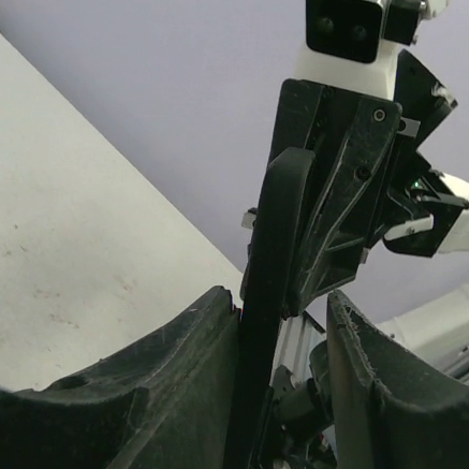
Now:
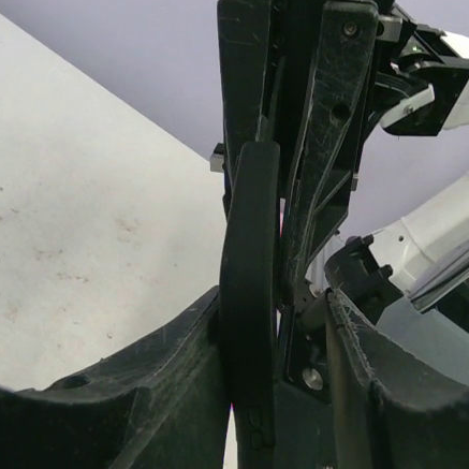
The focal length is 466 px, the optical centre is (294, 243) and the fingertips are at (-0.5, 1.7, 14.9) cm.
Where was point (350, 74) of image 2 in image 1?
[374, 146]
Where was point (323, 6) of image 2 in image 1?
[361, 97]
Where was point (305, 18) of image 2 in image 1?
[346, 104]
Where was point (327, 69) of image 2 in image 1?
[357, 139]
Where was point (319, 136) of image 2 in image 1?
[342, 186]
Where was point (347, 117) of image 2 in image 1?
[367, 178]
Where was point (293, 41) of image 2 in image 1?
[333, 122]
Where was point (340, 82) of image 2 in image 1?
[366, 150]
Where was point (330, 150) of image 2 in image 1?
[350, 198]
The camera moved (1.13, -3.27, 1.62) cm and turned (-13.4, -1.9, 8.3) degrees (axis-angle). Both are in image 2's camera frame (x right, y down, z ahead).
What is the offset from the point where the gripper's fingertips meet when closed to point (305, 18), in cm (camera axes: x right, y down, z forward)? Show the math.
In image 1: (346, 104)
Lens distortion: small
With the camera's turn undone = (346, 104) rotated by (13.4, 1.9, -8.3) degrees = (337, -35)
Disparity in y = -35 − 18 = -53 px
Pixels from centre = -35 − 243 = -278 px
Depth = (focal length × move down − pixels from centre × move ahead) ÷ disparity = (466 × (-3.27) − (-278) × 1.62) ÷ (-53) = (-1523.82 − (-450.36)) ÷ (-53) = -1073.46 ÷ (-53) = 20.3 cm
Right of the camera = (x − centre x) × depth ÷ focal length = (305 − 294) × 20.3 ÷ 466 = 0.5 cm
Down from the camera = (y − centre y) × depth ÷ focal length = (18 − 243) × 20.3 ÷ 466 = -9.8 cm
From the fingertips = (right, down, depth) − fingertips = (0.5, -9.8, 20.3) − (-0.5, 1.7, 14.9) = (1.0, -11.5, 5.4) cm
Between the fingers? no
